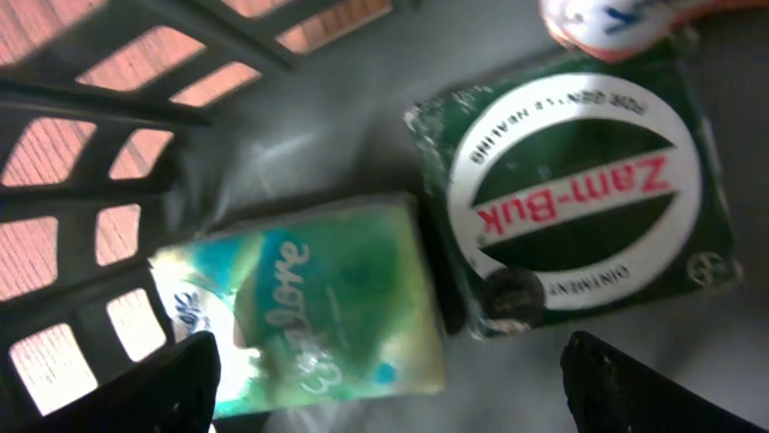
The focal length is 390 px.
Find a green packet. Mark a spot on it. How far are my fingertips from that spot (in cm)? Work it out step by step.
Where the fingertips would meet: at (383, 355), depth ≈ 9.5 cm
Green packet: at (305, 289), depth ≈ 10.0 cm
Ahead = object depth - fingertip depth = 10.0 - 9.5 = 0.5 cm
Right of the fingertips ≈ -2.0 cm
Down from the fingertips ≈ -1.5 cm
Total distance = sqrt(ahead^2 + right^2 + down^2) = sqrt(0.5^2 + (-2.0)^2 + (-1.5)^2) = 2.5 cm
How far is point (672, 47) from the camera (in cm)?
8.6
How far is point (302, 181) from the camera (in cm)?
12.4
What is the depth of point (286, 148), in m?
0.121
